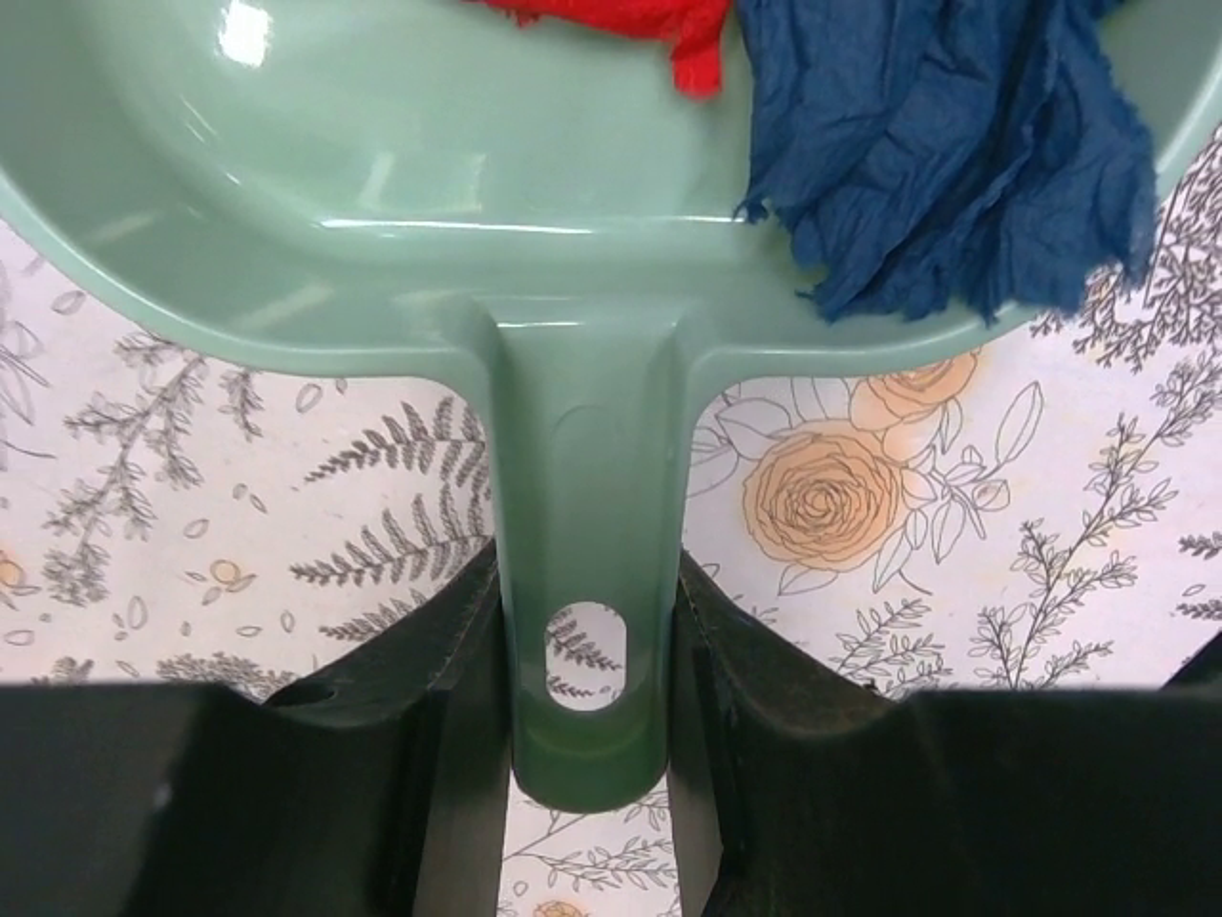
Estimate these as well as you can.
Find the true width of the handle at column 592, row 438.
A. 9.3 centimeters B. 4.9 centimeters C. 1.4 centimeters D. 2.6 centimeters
D.
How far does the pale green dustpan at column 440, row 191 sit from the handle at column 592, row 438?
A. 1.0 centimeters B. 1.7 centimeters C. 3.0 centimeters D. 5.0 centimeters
D.
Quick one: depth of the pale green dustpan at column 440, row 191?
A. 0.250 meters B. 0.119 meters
B.
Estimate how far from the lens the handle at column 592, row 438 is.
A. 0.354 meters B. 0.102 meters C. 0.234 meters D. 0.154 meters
B.
